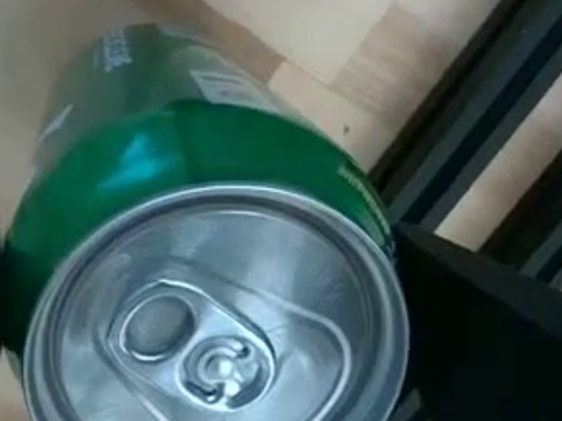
camera to the surface at column 190, row 32 distance pls
Use centimetres. Use a full sentence. As far as I can tell, the surface at column 190, row 32 is 18.6 centimetres from the camera.
For this image, determine the depth of the surface at column 488, row 134. Use centimetres. Use a full sentence. The distance between the lens and the surface at column 488, row 134 is 21.2 centimetres.
Is the surface at column 20, row 169 set back farther from the camera than the surface at column 224, row 249? Yes.
How far into the scene is the surface at column 194, row 34, counting from the camera in centimetres? Use a full sentence. Along the camera's viewing axis, the surface at column 194, row 34 is 18.9 centimetres out.
If I drew a straight line from the surface at column 488, row 134 to the surface at column 194, row 34, how long would it be in centimetres? Use a full sentence. The distance of the surface at column 488, row 134 from the surface at column 194, row 34 is about 9.6 centimetres.
